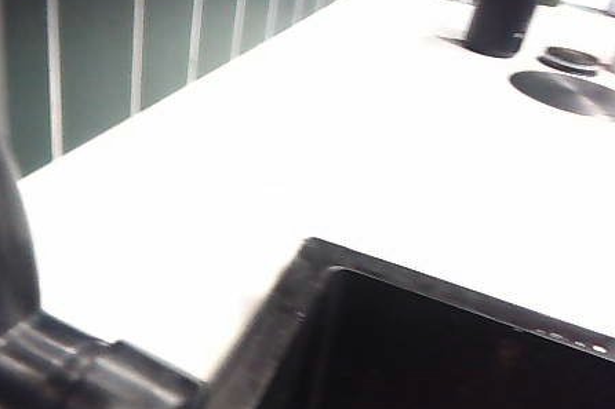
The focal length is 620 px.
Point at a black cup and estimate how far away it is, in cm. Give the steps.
Pixel: (503, 8)
Edges: (476, 2), (530, 19)
Span in pixels = √((530 - 476)² + (19 - 2)²) = 57 px
True span ≈ 7.3 cm
Depth = focal length × true span / span in pixels = 620 × 7.3 / 57 = 79.4 cm
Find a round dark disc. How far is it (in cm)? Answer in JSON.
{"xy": [582, 92], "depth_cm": 76.7}
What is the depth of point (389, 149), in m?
0.551
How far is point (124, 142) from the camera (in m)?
0.380
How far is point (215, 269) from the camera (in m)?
0.370
